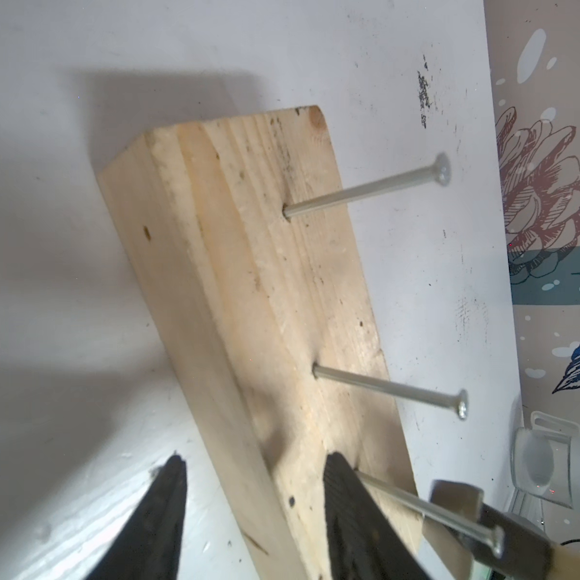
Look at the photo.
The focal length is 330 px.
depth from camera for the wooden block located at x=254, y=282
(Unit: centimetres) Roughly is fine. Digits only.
10
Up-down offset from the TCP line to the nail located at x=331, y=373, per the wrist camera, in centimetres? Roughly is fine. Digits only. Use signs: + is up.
1
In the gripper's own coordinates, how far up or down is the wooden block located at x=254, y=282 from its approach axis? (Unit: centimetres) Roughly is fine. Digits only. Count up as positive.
4
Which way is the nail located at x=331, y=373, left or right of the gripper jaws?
right
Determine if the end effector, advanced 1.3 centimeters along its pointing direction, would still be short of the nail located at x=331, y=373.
yes
